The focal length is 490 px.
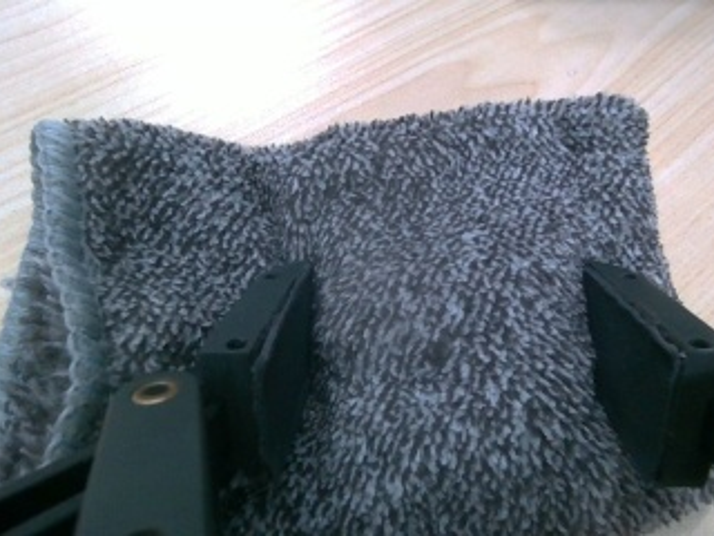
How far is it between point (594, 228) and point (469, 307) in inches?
1.37

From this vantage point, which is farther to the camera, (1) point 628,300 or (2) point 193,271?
(2) point 193,271

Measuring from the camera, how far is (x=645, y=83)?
154 millimetres

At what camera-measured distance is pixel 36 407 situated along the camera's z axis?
9.1cm

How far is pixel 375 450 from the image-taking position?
0.082 metres

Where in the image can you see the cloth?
[396, 257]

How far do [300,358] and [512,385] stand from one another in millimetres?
38

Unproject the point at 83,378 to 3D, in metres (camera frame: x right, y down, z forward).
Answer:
(-0.048, 0.019, 0.089)

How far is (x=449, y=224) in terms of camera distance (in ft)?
0.333

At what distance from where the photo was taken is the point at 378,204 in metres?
0.108

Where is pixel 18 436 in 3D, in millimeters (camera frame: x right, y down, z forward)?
(-58, 29, 89)

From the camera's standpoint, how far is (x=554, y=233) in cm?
9.8

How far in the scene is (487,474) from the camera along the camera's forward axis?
77 mm

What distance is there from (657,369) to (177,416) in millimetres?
67

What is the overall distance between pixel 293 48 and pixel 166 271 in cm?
10.2

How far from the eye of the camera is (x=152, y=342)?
0.303 ft

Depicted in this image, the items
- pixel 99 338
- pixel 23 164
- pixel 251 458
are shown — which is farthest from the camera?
pixel 23 164
